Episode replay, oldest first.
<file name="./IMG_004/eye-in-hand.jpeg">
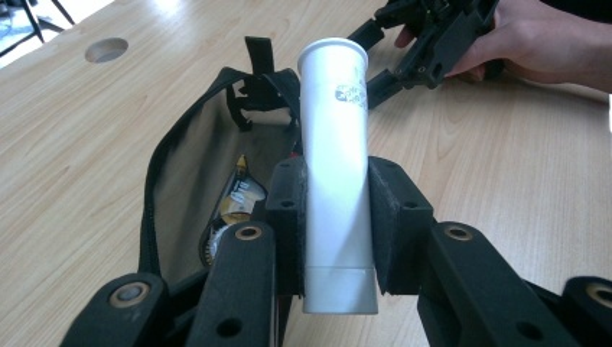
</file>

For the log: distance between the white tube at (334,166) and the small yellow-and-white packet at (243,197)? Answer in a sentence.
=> The distance separating the white tube at (334,166) and the small yellow-and-white packet at (243,197) is roughly 14.4 cm.
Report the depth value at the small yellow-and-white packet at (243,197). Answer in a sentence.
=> The distance from the camera to the small yellow-and-white packet at (243,197) comes out to 23.0 cm.
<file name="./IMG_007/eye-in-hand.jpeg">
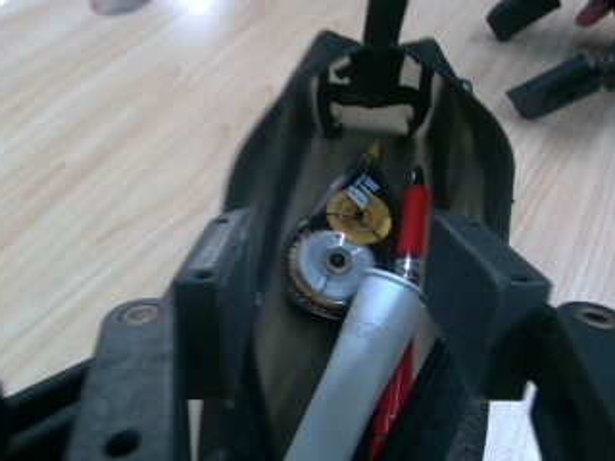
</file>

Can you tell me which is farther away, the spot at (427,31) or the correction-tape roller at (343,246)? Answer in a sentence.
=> Of the spot at (427,31) and the correction-tape roller at (343,246), the one with the larger depth is the spot at (427,31).
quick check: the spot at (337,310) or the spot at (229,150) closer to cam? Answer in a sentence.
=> When the spot at (337,310) and the spot at (229,150) are compared by distance to the camera, the closer is the spot at (337,310).
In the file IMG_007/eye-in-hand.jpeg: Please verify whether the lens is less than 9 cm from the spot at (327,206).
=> no
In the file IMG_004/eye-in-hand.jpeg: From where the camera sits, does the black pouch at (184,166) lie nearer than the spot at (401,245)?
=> no
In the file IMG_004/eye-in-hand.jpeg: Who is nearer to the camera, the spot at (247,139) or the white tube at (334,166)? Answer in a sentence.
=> Of the spot at (247,139) and the white tube at (334,166), the one in front from the camera's view is the white tube at (334,166).
